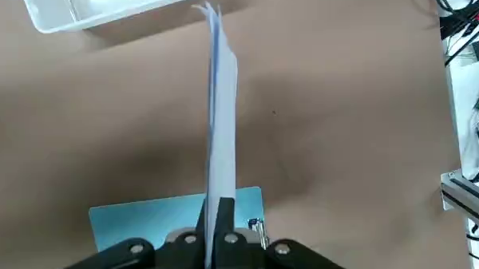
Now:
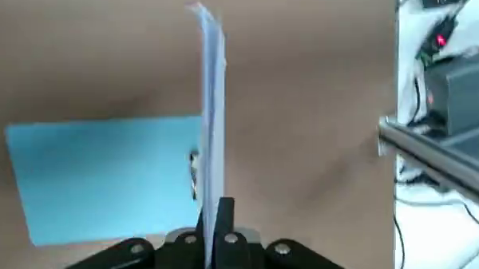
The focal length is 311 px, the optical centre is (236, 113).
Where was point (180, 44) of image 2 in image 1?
hidden
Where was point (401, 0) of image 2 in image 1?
[451, 54]
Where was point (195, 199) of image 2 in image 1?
hidden
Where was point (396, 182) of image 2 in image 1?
[469, 238]
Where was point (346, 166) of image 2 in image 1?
[409, 223]
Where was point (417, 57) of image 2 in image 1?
[476, 107]
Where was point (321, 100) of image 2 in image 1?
[375, 161]
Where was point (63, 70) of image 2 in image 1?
[133, 156]
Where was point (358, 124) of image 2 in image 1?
[417, 181]
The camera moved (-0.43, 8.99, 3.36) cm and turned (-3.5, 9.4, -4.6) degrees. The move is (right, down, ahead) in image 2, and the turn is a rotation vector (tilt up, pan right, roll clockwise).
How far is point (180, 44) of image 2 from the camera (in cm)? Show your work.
Match in image 1: hidden, so can't triangulate
Estimated depth: about 48.4 cm
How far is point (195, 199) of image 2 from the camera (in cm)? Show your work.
Match in image 1: hidden, so can't triangulate
Estimated depth: about 56.1 cm
